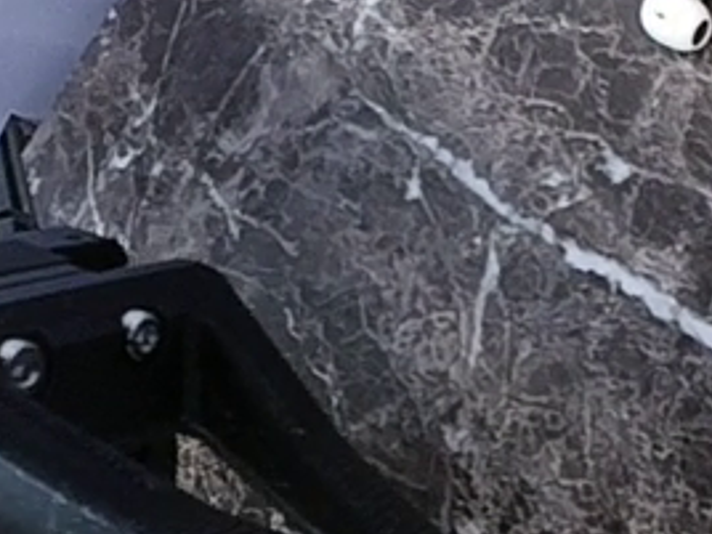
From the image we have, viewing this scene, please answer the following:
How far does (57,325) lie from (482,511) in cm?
14.1

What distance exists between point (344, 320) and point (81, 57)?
376mm

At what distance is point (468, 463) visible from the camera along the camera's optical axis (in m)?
0.231

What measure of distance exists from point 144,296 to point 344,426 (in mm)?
150

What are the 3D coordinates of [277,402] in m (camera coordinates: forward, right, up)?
(0.121, -0.011, -0.018)

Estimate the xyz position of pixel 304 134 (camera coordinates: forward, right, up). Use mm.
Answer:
(329, -19, 48)

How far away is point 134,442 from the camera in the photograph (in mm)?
125

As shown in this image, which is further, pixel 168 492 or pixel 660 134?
pixel 660 134

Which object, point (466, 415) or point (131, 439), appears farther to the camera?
point (466, 415)

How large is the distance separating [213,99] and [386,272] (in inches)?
5.93

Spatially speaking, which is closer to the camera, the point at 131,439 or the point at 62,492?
the point at 62,492

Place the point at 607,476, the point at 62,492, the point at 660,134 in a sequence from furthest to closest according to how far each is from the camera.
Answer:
the point at 660,134 > the point at 607,476 > the point at 62,492

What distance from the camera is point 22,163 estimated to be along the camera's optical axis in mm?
539

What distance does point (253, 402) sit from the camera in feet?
0.402

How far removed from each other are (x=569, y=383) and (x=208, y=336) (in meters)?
0.116

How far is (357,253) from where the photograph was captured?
288 mm

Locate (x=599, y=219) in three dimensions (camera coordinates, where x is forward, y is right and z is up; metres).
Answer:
(0.227, 0.062, 0.013)

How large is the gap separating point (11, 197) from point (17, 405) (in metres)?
0.478

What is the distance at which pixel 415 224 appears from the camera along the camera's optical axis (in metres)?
0.274

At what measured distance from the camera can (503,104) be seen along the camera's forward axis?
0.866 ft

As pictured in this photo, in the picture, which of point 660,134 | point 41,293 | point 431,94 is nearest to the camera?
point 41,293

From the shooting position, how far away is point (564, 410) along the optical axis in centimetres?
21.6

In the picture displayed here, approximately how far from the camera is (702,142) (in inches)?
8.34
